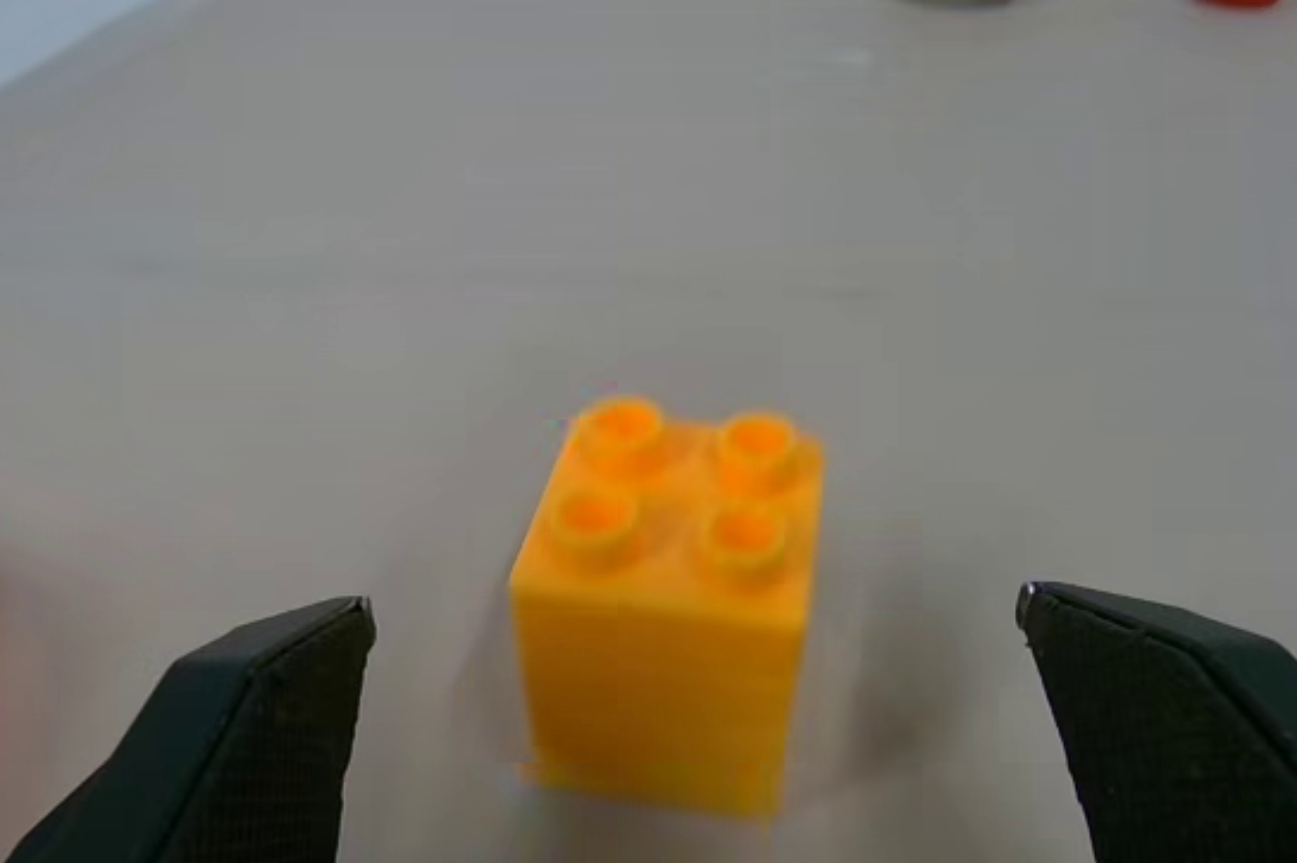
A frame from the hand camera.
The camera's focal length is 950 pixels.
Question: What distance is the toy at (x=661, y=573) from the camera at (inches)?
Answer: The toy at (x=661, y=573) sits about 4.1 inches away.

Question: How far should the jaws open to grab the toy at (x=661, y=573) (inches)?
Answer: My estimate is 1.3 inches.

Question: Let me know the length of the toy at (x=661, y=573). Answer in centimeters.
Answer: 4.9 centimeters.

